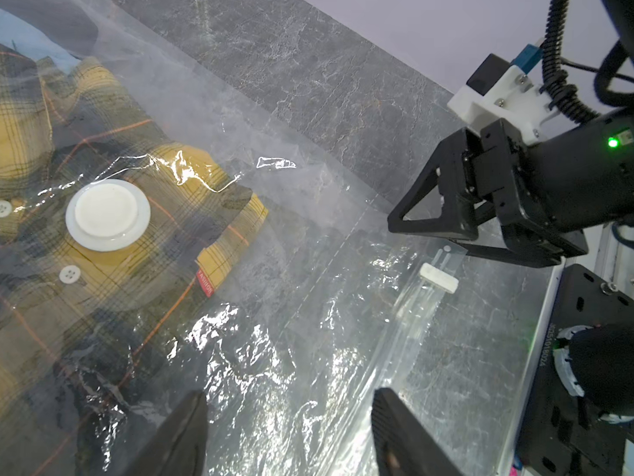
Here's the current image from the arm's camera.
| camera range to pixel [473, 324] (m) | 0.280 |
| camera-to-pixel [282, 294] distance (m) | 0.247 |
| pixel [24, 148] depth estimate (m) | 0.189 |
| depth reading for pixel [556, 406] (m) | 0.259 |
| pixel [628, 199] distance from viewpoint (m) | 0.169 |
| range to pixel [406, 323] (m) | 0.265 |
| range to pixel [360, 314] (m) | 0.257 |
